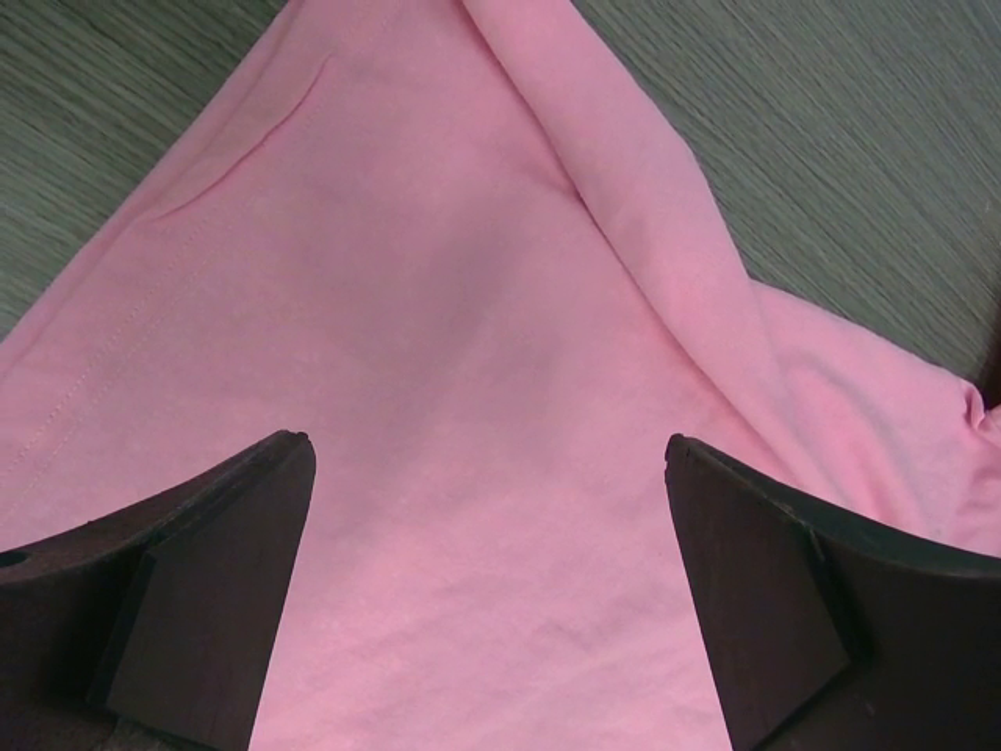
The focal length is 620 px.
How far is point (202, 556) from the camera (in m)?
0.095
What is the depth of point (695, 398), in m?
0.250
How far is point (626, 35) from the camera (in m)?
0.220
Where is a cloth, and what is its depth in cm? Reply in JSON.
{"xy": [432, 249], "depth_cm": 20.6}
